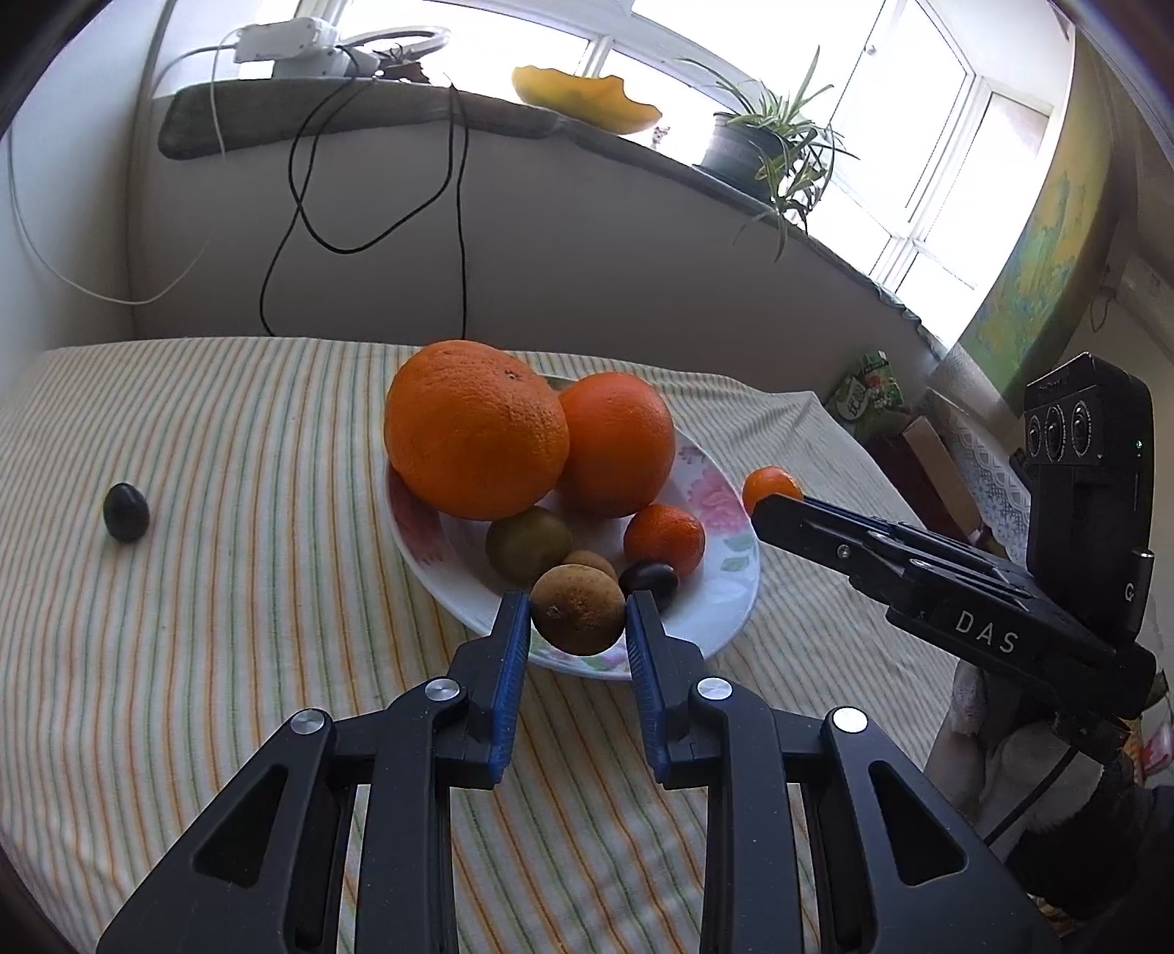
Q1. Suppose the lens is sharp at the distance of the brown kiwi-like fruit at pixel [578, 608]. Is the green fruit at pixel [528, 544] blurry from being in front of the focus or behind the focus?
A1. behind the focus

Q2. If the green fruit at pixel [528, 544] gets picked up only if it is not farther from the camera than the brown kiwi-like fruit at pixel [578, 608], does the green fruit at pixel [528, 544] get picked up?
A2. no

